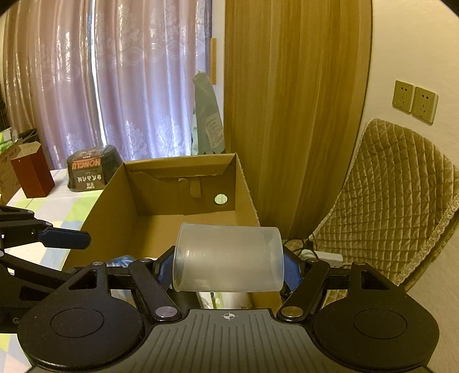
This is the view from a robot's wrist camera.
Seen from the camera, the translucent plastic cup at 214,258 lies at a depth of 5 inches.
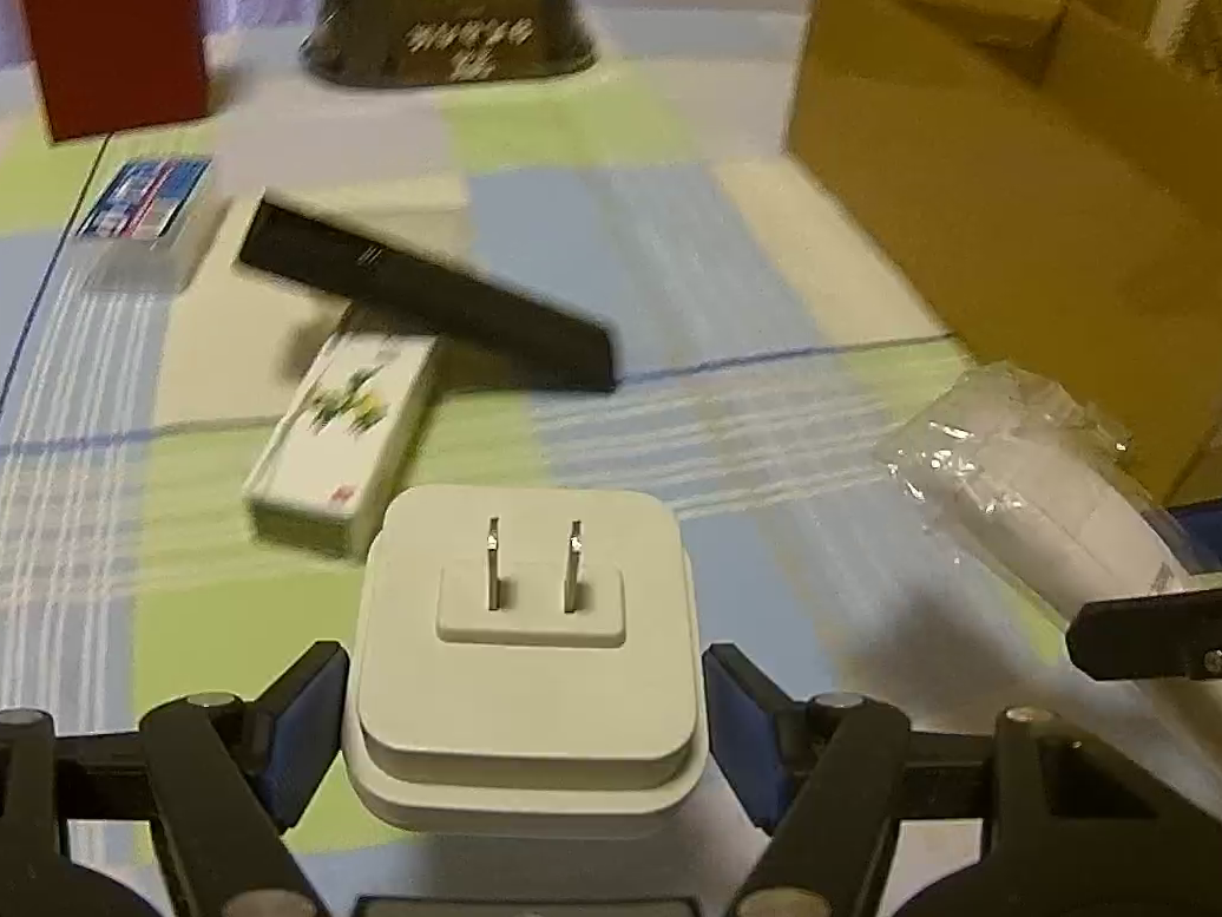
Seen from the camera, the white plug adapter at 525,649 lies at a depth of 5 inches.
